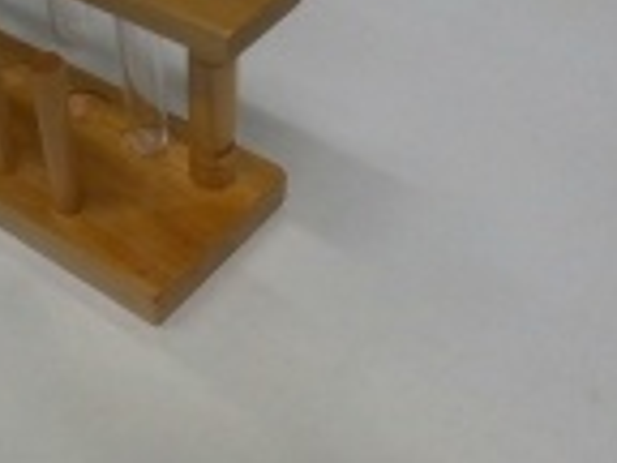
1. How far into the scene is pixel (x=524, y=439), counting from the camera?
263 millimetres
2. Which is the more distant of pixel (x=40, y=40) and pixel (x=332, y=375)?
Pixel (x=40, y=40)
3. Looking at this photo, what's the depth of the wooden tube rack at (x=139, y=233)?
280 millimetres
4. From this vantage point, how far off is pixel (x=486, y=177)?
332 millimetres
5. Pixel (x=550, y=413) closer than pixel (x=554, y=220)? Yes or no?
Yes
6. How far is pixel (x=593, y=143) from where the picture was taken?
349 millimetres
